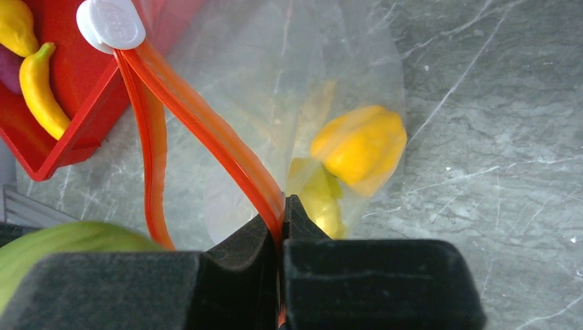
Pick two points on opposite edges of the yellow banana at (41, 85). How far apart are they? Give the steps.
Actual size ≈ 12.6 cm
Edge pixels: (35, 53), (51, 135)
Size in pixels = sqrt((51 - 35)^2 + (135 - 53)^2) = 84 px
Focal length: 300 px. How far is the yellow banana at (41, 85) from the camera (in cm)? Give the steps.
Distance = focal length * actual size / size in pixels = 300 * 12.6 / 84 = 45.0 cm
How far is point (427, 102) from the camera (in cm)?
31.2
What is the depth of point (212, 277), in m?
0.039
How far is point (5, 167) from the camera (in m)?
0.572
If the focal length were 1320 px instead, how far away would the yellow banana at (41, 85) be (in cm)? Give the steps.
Distance = focal length * actual size / size in pixels = 1320 * 12.6 / 84 = 198.0 cm
